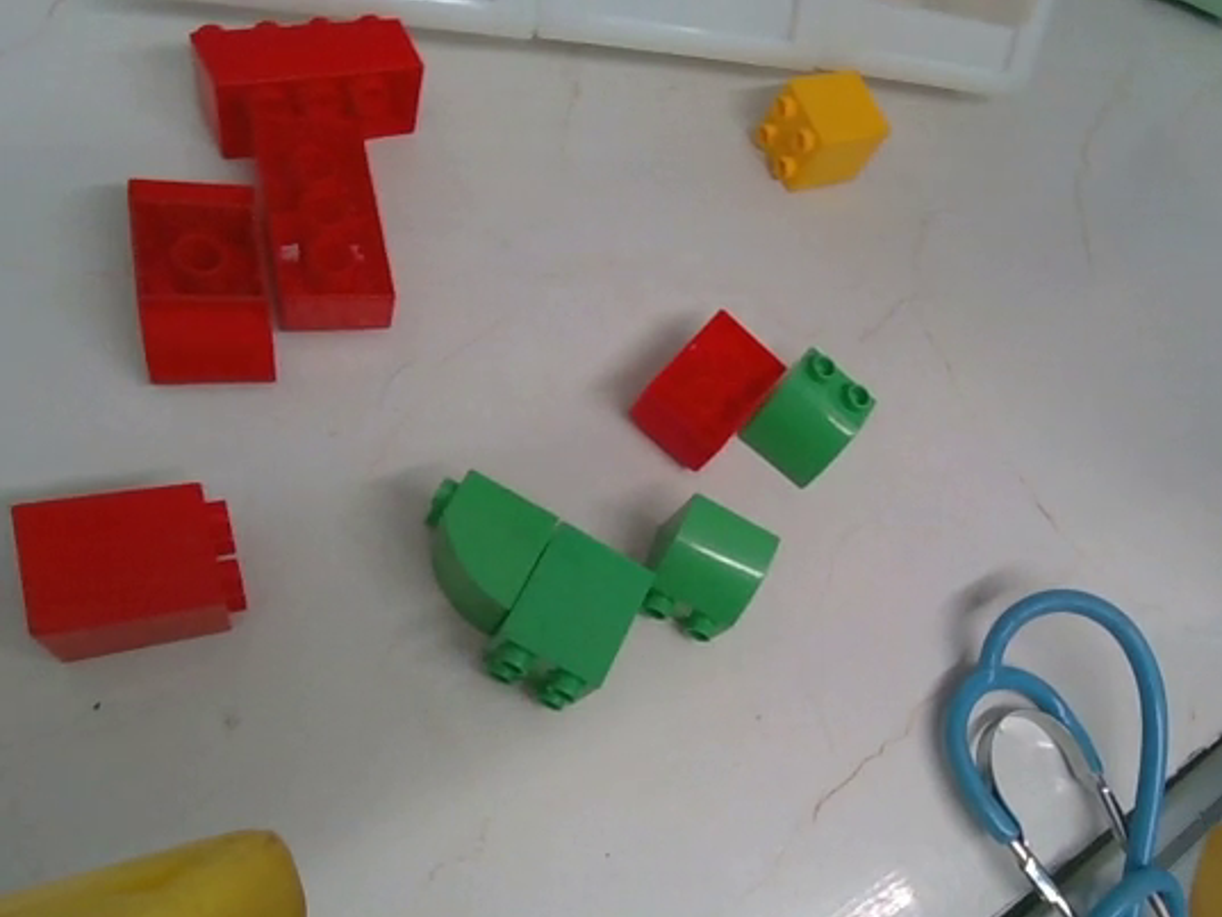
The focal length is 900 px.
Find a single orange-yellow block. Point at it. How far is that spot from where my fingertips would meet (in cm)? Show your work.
Where the fingertips would meet: pixel (744, 875), depth ≈ 9.4 cm
Single orange-yellow block: pixel (820, 128), depth ≈ 35.3 cm
Ahead = object depth − fingertip depth = 35.3 − 9.4 = 25.9 cm
Right of the fingertips ≈ 3.4 cm
Down from the fingertips ≈ -19.9 cm
Straight-line distance = √(ahead² + right² + down²) = √(25.9² + 3.4² + (-19.9)²) = 32.8 cm
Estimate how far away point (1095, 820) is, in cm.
34.3
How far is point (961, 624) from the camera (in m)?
0.345
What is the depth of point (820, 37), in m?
0.360
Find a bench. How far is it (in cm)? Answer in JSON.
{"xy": [1093, 294], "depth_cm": 44.3}
